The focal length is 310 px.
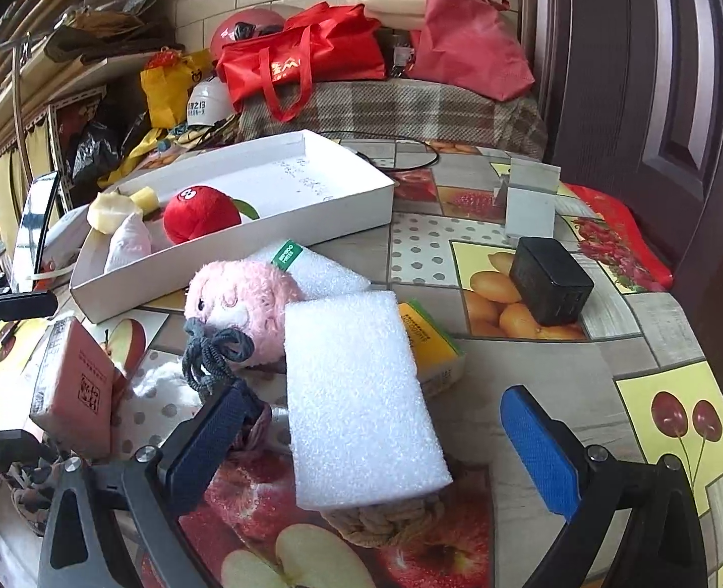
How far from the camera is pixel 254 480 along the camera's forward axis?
11.8 centimetres

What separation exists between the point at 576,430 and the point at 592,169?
71.2cm

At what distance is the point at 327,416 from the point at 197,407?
9.4cm

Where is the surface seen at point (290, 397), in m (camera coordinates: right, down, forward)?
(-0.026, 0.037, 0.105)

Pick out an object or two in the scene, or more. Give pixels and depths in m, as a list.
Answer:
- foam block (361, 394): 0.105 m

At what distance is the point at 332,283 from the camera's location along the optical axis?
188mm

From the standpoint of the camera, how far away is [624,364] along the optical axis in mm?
154

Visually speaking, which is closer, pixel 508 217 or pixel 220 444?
pixel 220 444

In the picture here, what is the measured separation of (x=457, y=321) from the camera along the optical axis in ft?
0.645

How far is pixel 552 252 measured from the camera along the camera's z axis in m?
0.199

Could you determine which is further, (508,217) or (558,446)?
(508,217)

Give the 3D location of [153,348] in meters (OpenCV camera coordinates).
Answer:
(-0.142, 0.036, 0.175)

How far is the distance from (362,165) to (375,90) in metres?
0.411

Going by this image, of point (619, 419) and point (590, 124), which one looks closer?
point (619, 419)

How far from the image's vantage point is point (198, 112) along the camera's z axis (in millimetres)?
693

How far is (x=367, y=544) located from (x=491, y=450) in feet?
0.247

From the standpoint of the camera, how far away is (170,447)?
2.62 inches

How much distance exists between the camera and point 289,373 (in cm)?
11.1
